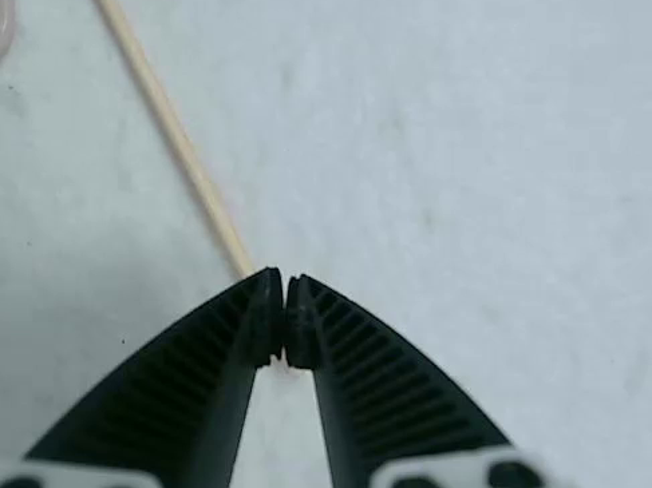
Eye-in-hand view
Need depth of the spot at (279, 63) from the camera.
A. 5 inches B. 4 inches C. 8 inches D. 2 inches

C

Need depth of the spot at (394, 320) from the camera.
A. 15 inches B. 8 inches

B

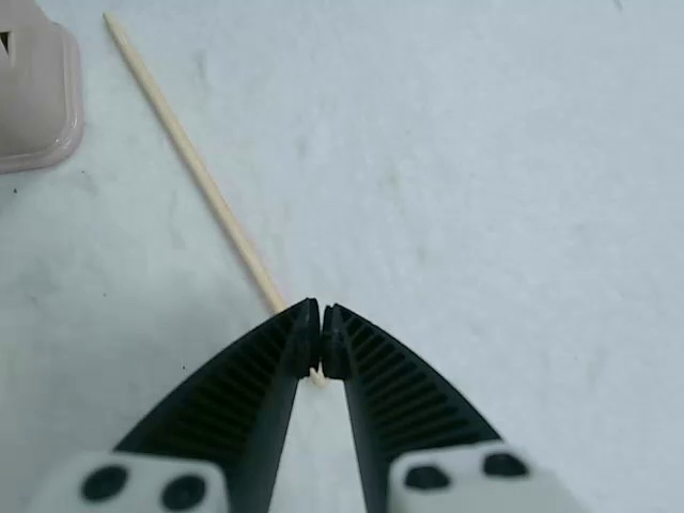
Need depth of the spot at (429, 204) from the camera.
A. 16 inches B. 8 inches

B

Need depth of the spot at (325, 110) from the camera.
A. 6 inches B. 3 inches C. 4 inches D. 8 inches

D

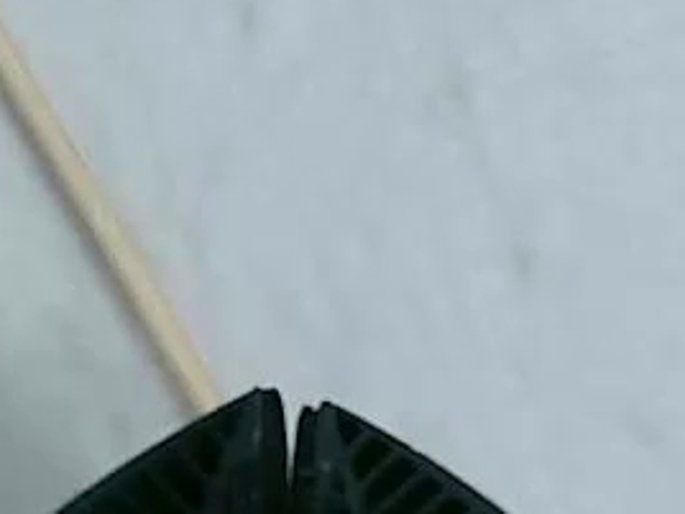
Need depth of the spot at (453, 415) from the camera.
A. 16 inches B. 8 inches

B

Need depth of the spot at (226, 484) from the camera.
A. 9 inches B. 19 inches C. 39 inches D. 5 inches

D

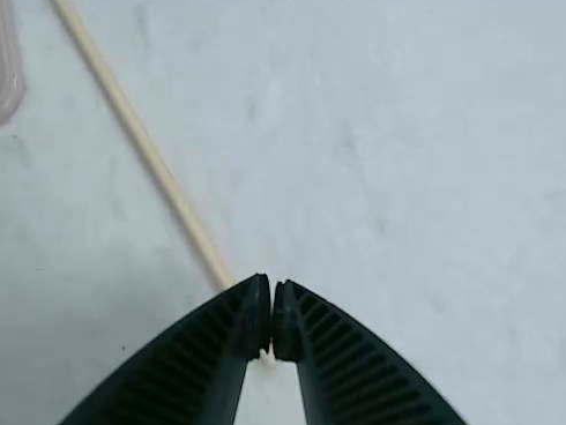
Need depth of the spot at (241, 71) from the camera.
A. 5 inches B. 3 inches C. 8 inches

C

Need depth of the spot at (10, 35) from the camera.
A. 6 inches B. 4 inches C. 3 inches D. 8 inches

D

